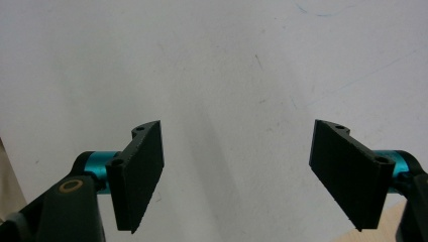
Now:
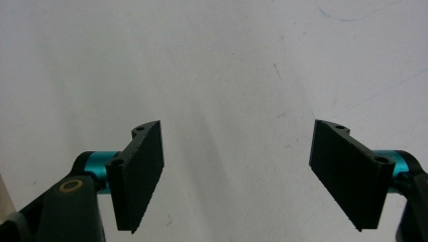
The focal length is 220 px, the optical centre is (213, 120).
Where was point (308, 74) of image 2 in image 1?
[287, 63]
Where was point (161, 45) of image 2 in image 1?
[152, 39]
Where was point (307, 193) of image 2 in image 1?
[288, 173]
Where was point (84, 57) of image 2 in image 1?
[83, 50]
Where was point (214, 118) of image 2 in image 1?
[201, 104]
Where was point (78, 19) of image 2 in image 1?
[78, 17]
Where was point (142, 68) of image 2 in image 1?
[136, 59]
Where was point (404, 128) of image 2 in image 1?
[379, 113]
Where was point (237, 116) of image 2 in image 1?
[222, 102]
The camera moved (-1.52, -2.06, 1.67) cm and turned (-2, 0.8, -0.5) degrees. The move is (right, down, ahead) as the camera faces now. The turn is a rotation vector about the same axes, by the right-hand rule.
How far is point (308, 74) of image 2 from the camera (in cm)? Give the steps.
Match in image 1: (287, 63)
Lens distortion: small
Corrected for the turn = (287, 63) rotated by (2, -0.8, 0.5) degrees = (285, 56)
Parallax in x = 285 − 308 = -23 px
Pixels from centre = 285 − 213 = 72 px
Depth = (focal length × move right − pixels from centre × move ahead) ÷ parallax = (220 × (-1.52) − 72 × 1.67) ÷ (-23) = (-334.4 − 120.24) ÷ (-23) = -454.64 ÷ (-23) = 19.8 cm
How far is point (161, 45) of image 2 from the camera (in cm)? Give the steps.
Match in image 1: (152, 39)
Lens distortion: small
Corrected for the turn = (152, 39) rotated by (2, -0.8, 0.5) degrees = (149, 29)
Parallax in y = 29 − 45 = -16 px
Pixels from centre = 29 − 120 = -91 px
Depth = (focal length × move down − pixels from centre × move ahead) ÷ parallax = (220 × (-2.06) − (-91) × 1.67) ÷ (-16) = (-453.2 − (-151.97)) ÷ (-16) = -301.23 ÷ (-16) = 18.8 cm
